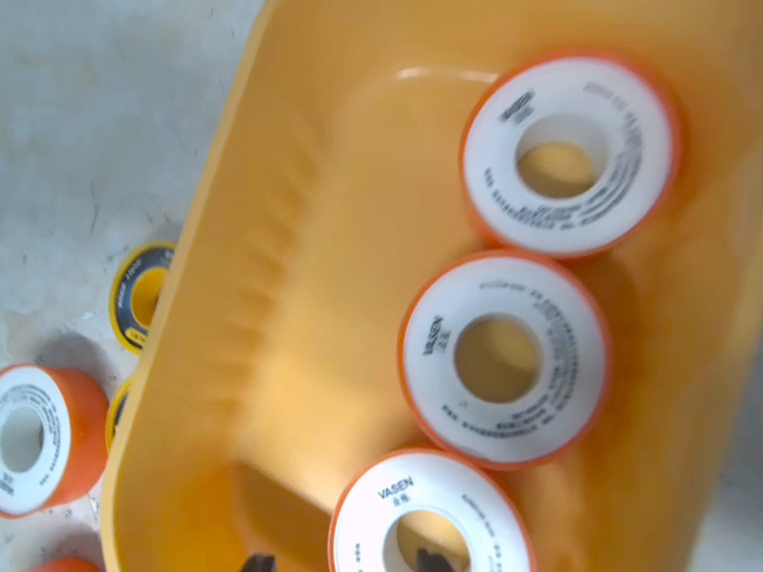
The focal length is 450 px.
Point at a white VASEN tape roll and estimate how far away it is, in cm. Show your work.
Position in the image: (584, 101)
Opposite edges: (553, 58), (590, 253)
Span in the image = √((590 - 553)² + (253 - 58)²) = 198 px
True span ≈ 6.6 cm
Distance = focal length · true span / span in the image = 450 · 6.6 / 198 = 15.0 cm
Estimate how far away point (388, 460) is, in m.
0.16
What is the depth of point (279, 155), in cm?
17.7
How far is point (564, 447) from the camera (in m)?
0.14
